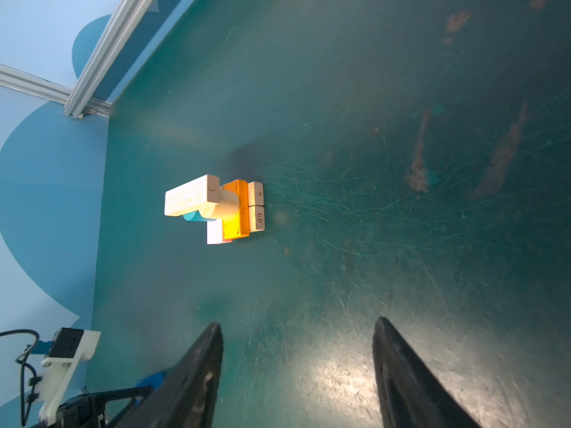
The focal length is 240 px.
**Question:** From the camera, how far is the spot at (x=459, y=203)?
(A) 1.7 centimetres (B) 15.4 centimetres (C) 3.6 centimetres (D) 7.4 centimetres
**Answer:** B

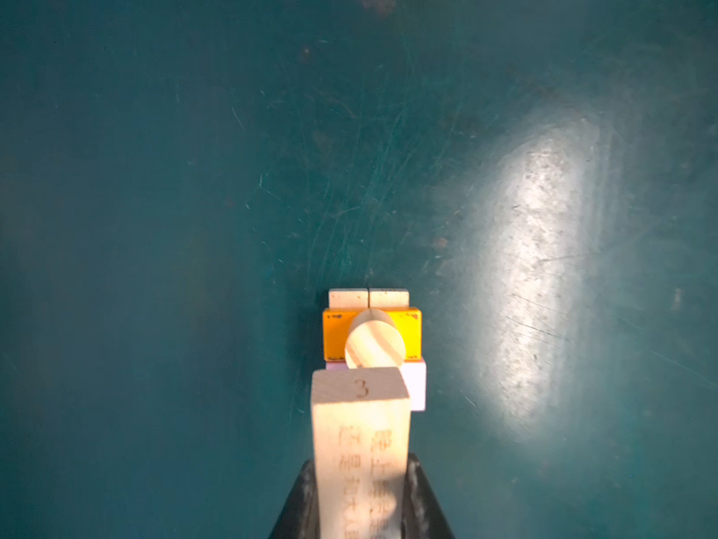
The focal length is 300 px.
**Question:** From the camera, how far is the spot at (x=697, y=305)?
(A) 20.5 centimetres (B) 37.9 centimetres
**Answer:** A

